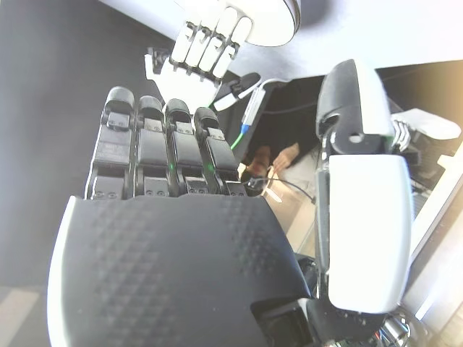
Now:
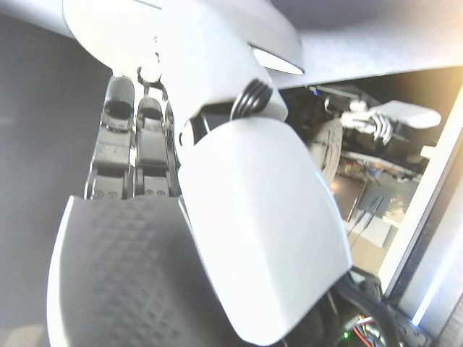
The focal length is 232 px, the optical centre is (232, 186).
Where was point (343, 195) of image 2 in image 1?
hidden
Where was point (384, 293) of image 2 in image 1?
hidden
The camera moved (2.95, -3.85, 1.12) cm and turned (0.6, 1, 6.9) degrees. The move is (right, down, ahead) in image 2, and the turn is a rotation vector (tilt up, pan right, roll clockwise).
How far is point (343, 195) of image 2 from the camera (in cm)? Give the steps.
Same point in image 1: hidden, so can't triangulate
Depth ≈ 162.6 cm
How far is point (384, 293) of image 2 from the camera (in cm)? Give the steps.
Same point in image 1: hidden, so can't triangulate
Depth ≈ 41.4 cm
